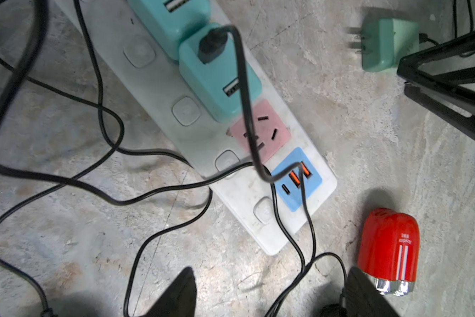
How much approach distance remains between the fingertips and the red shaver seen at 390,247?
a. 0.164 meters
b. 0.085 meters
b
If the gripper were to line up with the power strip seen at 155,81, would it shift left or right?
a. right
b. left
b
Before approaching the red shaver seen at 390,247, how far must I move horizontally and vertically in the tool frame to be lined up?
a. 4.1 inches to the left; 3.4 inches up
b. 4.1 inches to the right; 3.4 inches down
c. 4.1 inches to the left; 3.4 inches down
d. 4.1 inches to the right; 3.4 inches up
b
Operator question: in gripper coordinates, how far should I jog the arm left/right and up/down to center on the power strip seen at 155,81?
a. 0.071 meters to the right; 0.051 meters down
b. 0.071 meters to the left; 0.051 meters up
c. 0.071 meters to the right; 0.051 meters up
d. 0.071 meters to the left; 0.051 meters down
b
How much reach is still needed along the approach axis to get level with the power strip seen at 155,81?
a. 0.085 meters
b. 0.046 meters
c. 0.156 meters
a
